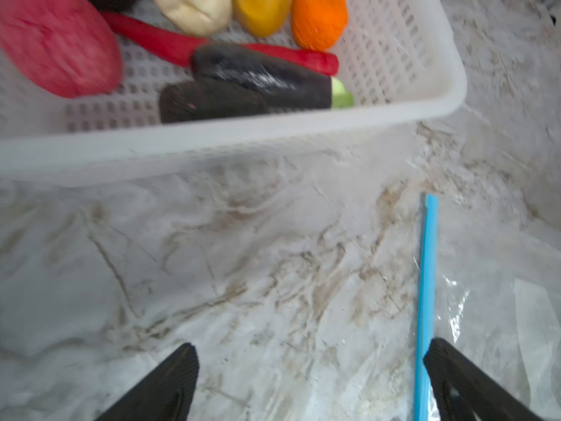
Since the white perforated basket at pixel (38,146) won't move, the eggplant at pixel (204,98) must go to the left in the image to meet it.
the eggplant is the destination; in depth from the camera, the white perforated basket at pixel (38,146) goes farther
